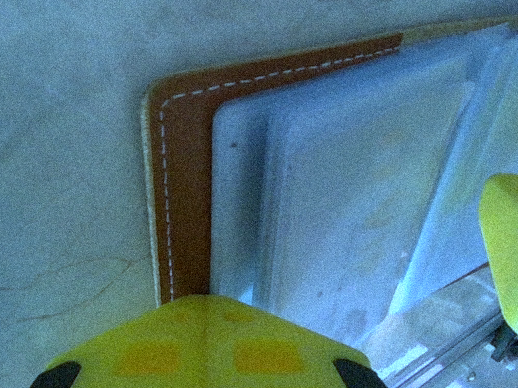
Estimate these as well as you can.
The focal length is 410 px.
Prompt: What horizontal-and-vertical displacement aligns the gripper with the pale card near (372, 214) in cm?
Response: right: 4.1 centimetres, up: 1.8 centimetres

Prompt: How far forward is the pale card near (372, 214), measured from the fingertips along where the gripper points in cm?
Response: 1.5 centimetres

